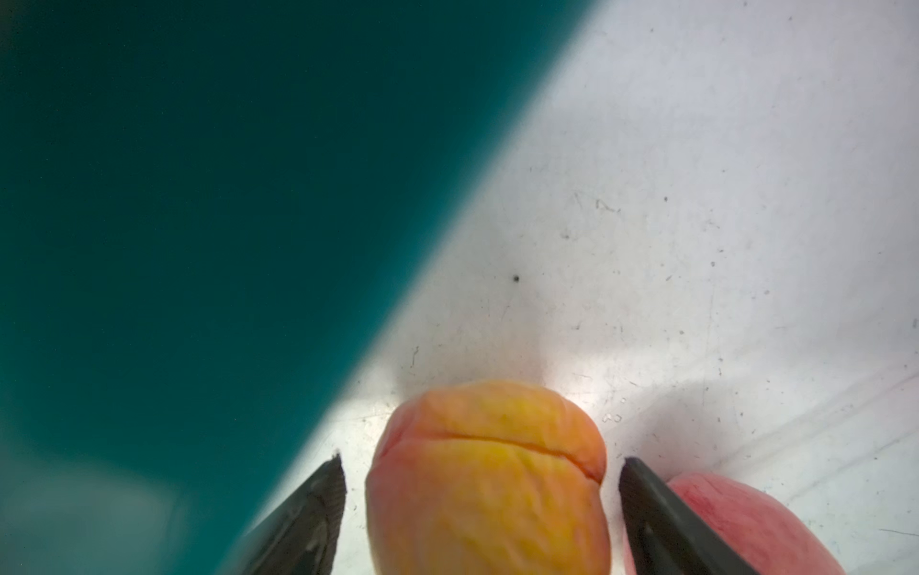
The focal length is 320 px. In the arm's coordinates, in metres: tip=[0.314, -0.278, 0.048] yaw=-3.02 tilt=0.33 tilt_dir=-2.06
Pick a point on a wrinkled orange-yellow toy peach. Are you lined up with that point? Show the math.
Wrinkled orange-yellow toy peach: at (489, 502)
Spot straight below the gripper: (475, 471)
Error right in the picture ≈ -0.001 m
Error up in the picture ≈ 0.011 m (measured parallel to the ground, though from here the point appears below the landing spot)
Picture right, in the arm's axes = (cos(yaw), sin(yaw)) = (cos(-3.02), sin(-3.02)) = (-0.993, -0.121)
Picture up, in the arm's axes = (-sin(yaw), cos(yaw)) = (0.121, -0.993)
Move = error right × picture right + error up × picture up = -0.001 × (-0.993, -0.121) + 0.011 × (0.121, -0.993) = (0.002, -0.011) m
Goal = tip + move = (0.314, -0.278) + (0.002, -0.011) = (0.316, -0.289) m
Distance to move = √(0.002² + (-0.011)²) = 0.011 m
Lined up (within 0.02 m)? 0.011 < 0.02, so yes
